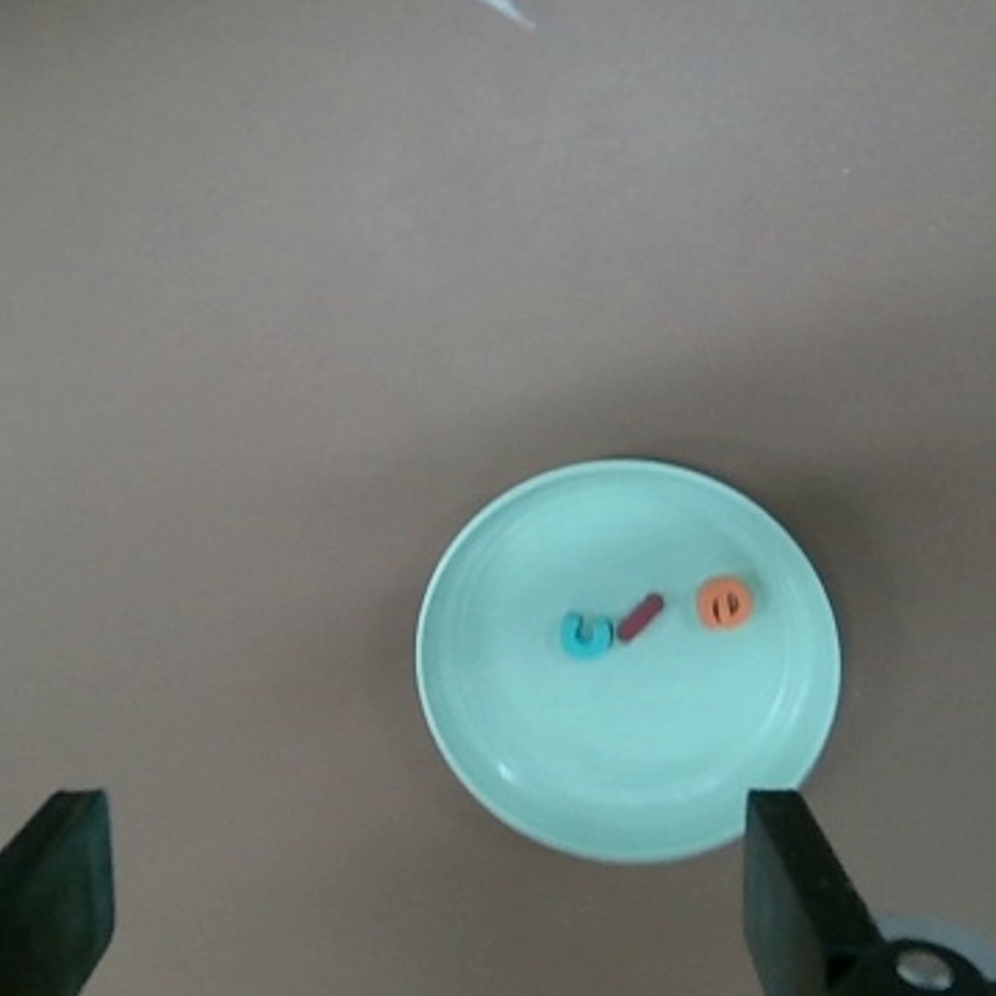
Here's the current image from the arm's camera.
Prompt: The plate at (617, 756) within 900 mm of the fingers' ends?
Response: Yep.

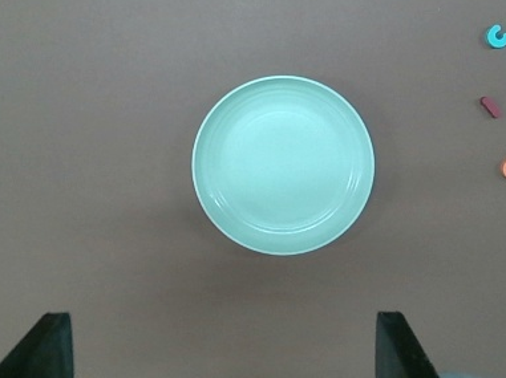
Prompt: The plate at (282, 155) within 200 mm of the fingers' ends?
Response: Nope.

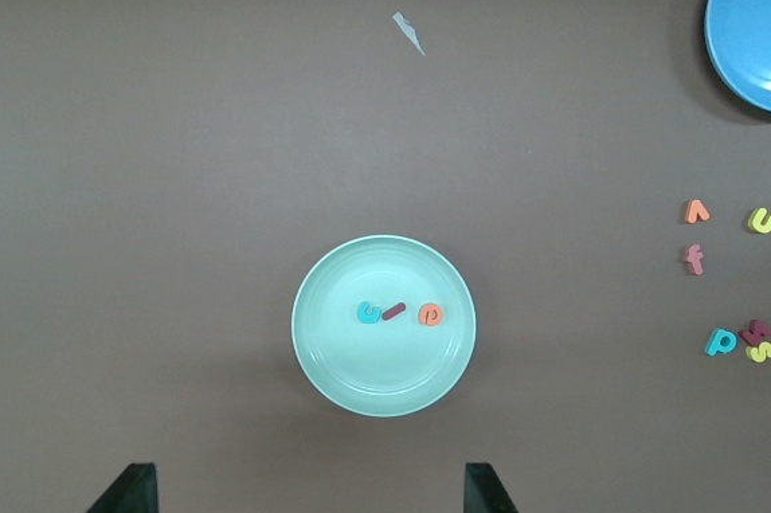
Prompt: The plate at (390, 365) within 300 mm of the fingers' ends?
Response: Nope.

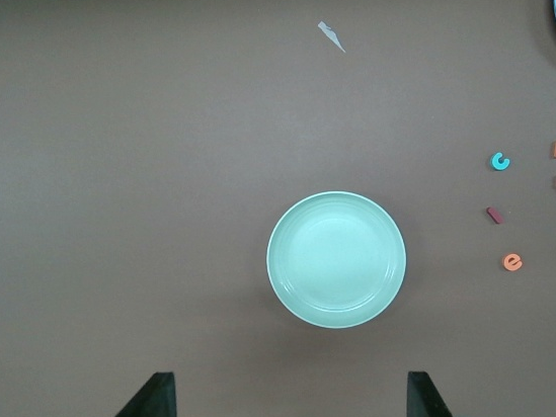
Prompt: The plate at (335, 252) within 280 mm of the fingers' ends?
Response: Nope.

